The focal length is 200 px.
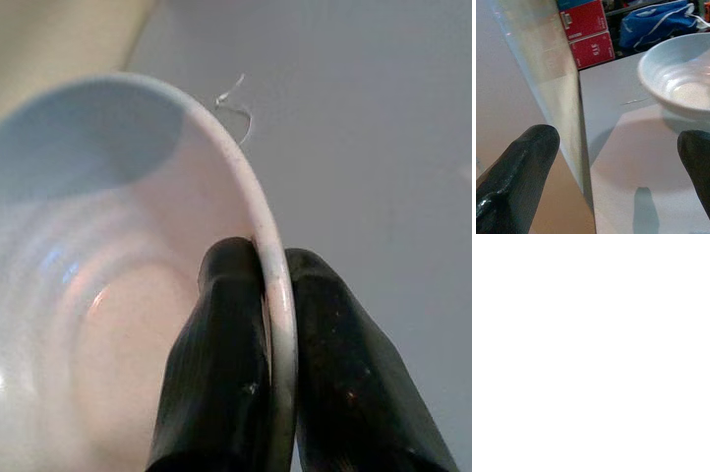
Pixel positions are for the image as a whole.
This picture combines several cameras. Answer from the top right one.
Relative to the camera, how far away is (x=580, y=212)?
0.278 m

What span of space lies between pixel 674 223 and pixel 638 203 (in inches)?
1.64

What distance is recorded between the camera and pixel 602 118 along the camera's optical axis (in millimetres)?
393

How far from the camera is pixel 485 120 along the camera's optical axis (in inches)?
7.90

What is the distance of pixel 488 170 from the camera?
0.065 meters

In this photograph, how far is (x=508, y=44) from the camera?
165 millimetres

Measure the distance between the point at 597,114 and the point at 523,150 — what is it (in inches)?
13.56

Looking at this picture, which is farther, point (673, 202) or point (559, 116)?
point (559, 116)

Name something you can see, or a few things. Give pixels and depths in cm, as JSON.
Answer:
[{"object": "bowl", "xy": [701, 83], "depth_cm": 28.5}]

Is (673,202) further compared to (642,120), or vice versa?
(642,120)

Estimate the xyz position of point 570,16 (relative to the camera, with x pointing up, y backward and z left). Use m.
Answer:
(0.356, -0.706, 0.080)

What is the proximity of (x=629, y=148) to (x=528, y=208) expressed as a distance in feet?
0.782

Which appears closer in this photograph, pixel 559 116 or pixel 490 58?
pixel 490 58

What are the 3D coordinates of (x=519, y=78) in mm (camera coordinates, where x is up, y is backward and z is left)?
(34, -180, 65)

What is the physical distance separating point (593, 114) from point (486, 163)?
23.1 centimetres

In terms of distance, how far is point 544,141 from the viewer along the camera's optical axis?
0.290 ft

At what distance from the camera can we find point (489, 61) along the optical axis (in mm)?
170

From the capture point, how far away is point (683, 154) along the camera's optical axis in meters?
0.094
